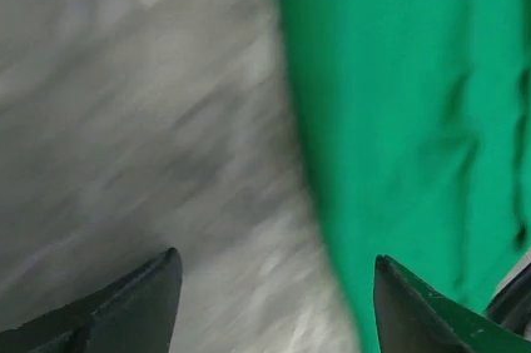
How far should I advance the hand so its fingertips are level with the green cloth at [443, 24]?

roughly 9.8 cm

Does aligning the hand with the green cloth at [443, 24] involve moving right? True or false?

true

